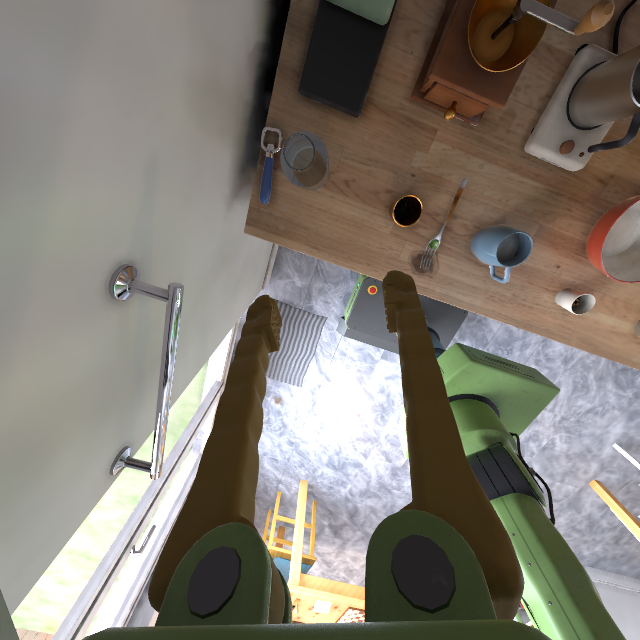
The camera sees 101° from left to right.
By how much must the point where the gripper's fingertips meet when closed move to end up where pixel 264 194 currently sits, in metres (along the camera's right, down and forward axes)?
(-0.123, -0.251, 0.379)

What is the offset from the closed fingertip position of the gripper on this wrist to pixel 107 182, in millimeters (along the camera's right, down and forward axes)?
(-221, -127, 93)

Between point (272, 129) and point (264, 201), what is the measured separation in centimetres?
13.2

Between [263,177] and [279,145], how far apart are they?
67mm

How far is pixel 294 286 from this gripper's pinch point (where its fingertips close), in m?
1.455

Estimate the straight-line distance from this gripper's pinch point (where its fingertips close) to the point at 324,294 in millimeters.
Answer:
1455

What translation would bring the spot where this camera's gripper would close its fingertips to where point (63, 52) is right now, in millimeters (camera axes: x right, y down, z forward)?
(-194, -184, 20)

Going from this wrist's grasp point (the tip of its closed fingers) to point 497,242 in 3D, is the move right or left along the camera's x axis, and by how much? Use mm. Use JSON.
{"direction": "right", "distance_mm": 334}

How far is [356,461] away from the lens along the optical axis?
2.223 metres

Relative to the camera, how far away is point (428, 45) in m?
0.464

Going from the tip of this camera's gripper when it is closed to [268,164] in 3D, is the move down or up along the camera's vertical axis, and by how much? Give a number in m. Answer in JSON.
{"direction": "up", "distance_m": 0.303}

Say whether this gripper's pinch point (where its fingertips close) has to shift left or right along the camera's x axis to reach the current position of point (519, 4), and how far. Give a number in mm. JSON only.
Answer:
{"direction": "right", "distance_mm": 236}

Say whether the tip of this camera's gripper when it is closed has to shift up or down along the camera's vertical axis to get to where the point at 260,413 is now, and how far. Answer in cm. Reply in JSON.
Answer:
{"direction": "down", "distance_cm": 4.6}

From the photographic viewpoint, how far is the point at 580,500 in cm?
232.1

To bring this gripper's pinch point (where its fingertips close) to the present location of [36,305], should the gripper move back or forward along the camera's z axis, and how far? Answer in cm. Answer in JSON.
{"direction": "forward", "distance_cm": 6.1}

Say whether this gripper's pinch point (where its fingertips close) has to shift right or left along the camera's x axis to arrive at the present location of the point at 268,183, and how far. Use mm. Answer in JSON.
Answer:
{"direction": "left", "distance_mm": 113}

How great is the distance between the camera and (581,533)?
251.7 centimetres

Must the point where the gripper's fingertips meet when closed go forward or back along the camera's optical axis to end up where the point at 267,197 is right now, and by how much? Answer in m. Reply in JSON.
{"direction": "forward", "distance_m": 0.384}

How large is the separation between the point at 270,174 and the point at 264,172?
0.012 m

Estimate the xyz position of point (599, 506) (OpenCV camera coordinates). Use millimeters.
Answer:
(2485, 1658, 2345)
